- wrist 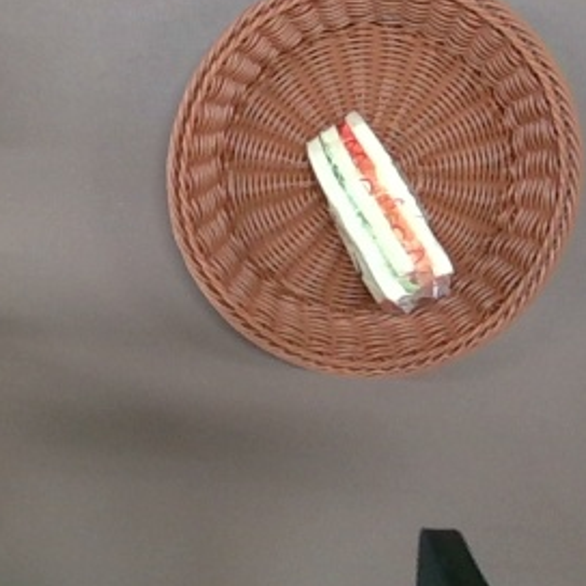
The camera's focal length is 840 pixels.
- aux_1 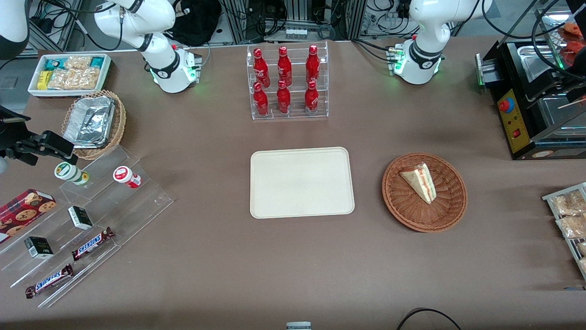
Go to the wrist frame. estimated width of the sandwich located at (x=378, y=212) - 5 cm.
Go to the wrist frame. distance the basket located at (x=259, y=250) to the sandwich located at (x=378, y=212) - 12 cm.
